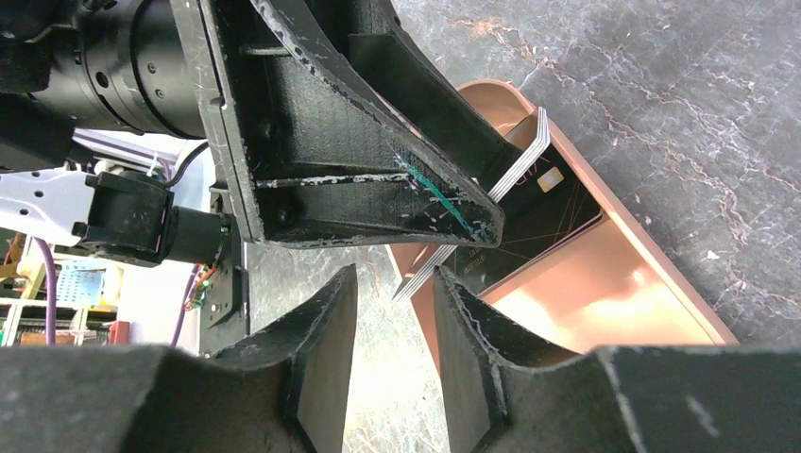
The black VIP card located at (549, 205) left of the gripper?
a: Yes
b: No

b: No

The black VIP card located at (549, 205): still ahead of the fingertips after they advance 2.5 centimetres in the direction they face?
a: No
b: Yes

b: Yes

